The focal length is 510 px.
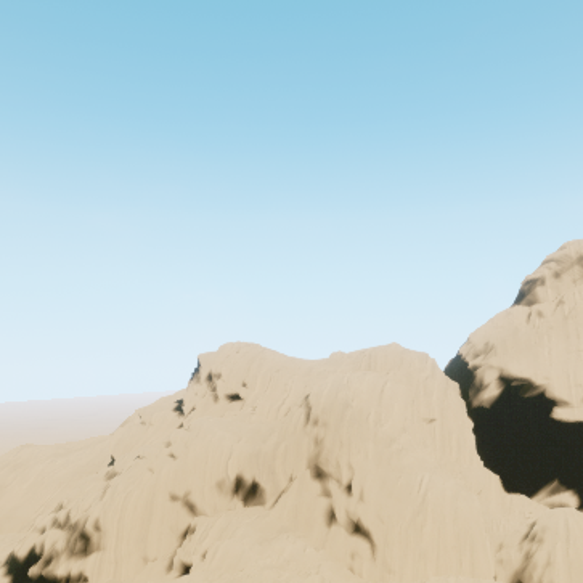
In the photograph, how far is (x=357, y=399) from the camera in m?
50.4

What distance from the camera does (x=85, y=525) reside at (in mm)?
41948

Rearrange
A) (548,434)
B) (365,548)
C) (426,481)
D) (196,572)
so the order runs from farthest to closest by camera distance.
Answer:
1. (548,434)
2. (426,481)
3. (365,548)
4. (196,572)

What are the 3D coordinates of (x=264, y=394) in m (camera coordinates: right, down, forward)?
(-2.61, 9.91, 54.04)

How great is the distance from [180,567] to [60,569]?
10178 millimetres

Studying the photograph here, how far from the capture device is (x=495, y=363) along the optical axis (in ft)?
185

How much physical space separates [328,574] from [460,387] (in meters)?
30.1

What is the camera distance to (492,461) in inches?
2226

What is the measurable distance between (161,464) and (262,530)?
969 cm

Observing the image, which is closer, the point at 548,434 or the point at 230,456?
the point at 230,456

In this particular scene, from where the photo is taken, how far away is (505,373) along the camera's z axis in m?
55.3

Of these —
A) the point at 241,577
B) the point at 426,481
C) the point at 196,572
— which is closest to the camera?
the point at 241,577

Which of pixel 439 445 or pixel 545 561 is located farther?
pixel 439 445

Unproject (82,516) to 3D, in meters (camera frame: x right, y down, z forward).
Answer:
(-15.62, 16.50, 42.73)

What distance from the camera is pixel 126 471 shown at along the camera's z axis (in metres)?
45.5

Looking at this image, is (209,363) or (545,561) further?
(209,363)

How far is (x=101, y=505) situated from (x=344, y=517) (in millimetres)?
18104

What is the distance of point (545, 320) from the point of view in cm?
5926

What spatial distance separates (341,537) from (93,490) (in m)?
21.3

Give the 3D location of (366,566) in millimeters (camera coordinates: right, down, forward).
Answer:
(5284, 18376, 38581)

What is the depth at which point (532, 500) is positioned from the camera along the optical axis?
52972mm

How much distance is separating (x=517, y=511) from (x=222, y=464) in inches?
1116

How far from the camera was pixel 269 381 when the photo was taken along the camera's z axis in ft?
182
